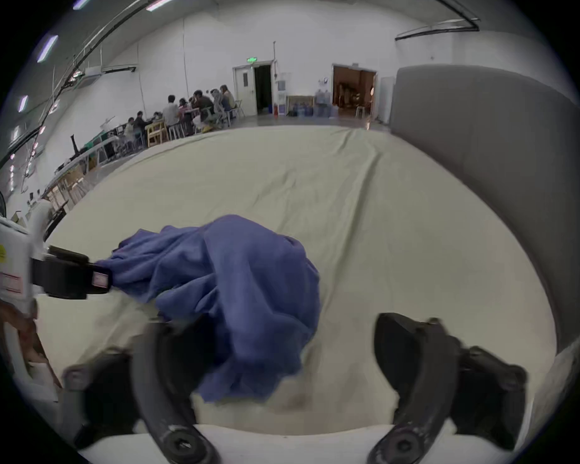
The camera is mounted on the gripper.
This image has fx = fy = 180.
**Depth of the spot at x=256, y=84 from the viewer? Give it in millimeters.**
Its depth is about 5054 millimeters.

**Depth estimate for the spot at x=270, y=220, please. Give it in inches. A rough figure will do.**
The spot at x=270, y=220 sits about 12 inches away.

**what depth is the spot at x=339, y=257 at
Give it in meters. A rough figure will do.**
Approximately 0.24 meters.

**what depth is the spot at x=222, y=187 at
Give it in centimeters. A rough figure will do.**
About 40 centimeters from the camera.

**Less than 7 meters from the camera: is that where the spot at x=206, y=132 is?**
yes

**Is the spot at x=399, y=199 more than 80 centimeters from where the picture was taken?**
no

